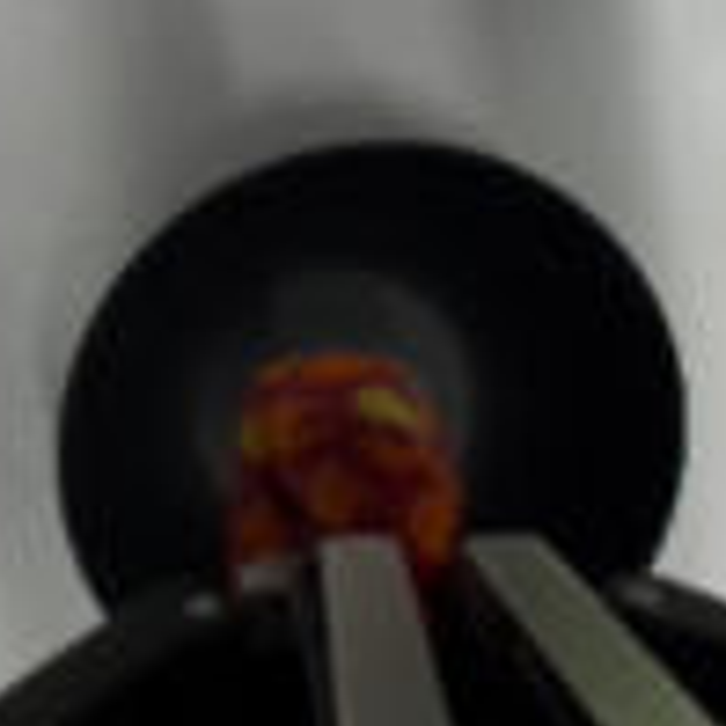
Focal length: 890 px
The spot at (x=707, y=407) from the black bowl at (x=150, y=392), distance? Answer in inches. Leave out the unit. 7.8
The spot at (x=3, y=451) from the spot at (x=553, y=55), distance? Answer in inches. Leave out the unit. 8.8
The spot at (x=99, y=3) from the spot at (x=568, y=245), distance? Answer in inches. Leave out the unit. 6.2
The spot at (x=91, y=135) from the spot at (x=495, y=275), distance? Answer in inches. Leave out the unit. 5.3
Under 7 inches from the camera, the spot at (x=3, y=451)? True or false? False.
Estimate the distance from the camera to the black bowl at (x=150, y=392). Answer in inches. Leave out the unit. 10.7
Does the spot at (x=707, y=407) appear closer to the camera than the spot at (x=99, y=3) in this picture? True or false? False.
